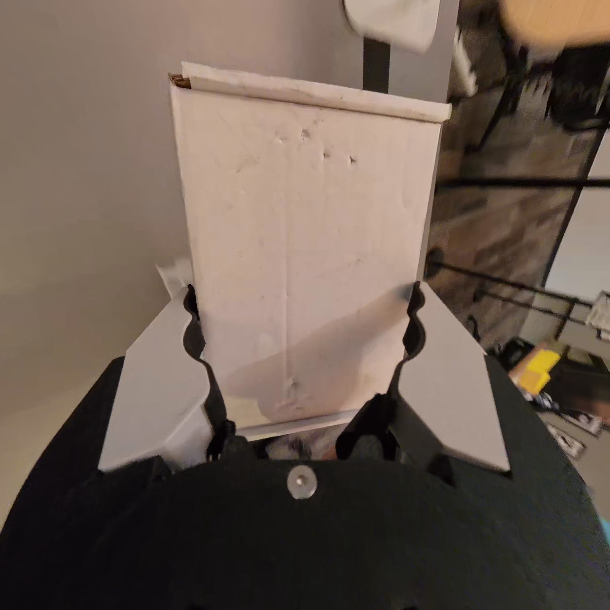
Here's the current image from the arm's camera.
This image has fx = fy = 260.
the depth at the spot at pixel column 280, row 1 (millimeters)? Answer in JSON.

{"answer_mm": 250}

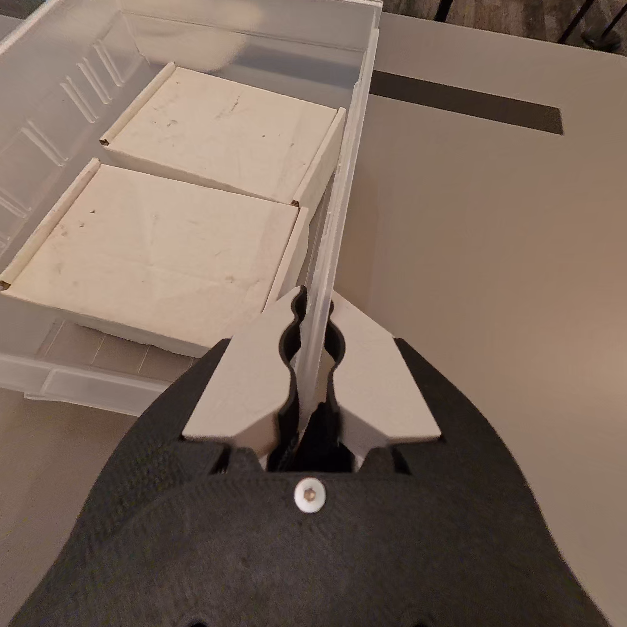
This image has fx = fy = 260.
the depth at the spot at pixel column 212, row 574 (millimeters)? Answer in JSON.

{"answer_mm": 40}

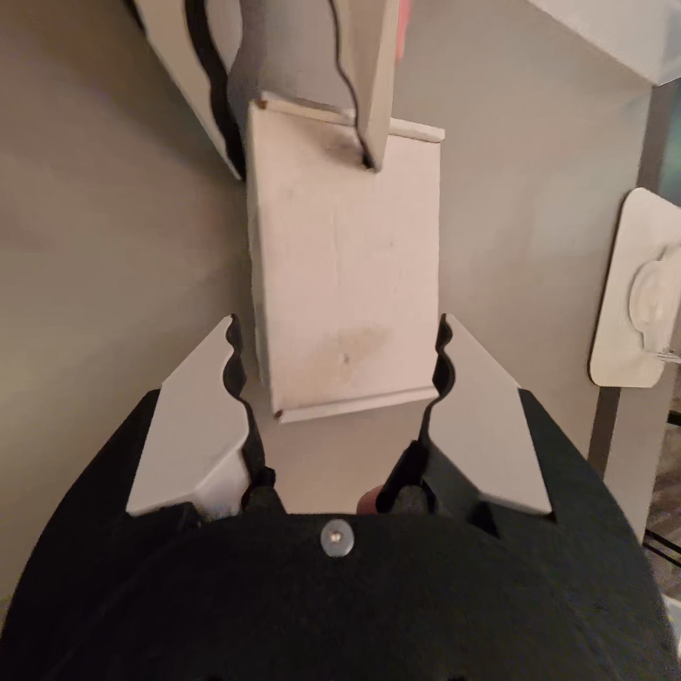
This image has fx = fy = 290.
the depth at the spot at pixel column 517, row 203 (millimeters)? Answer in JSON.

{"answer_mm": 260}

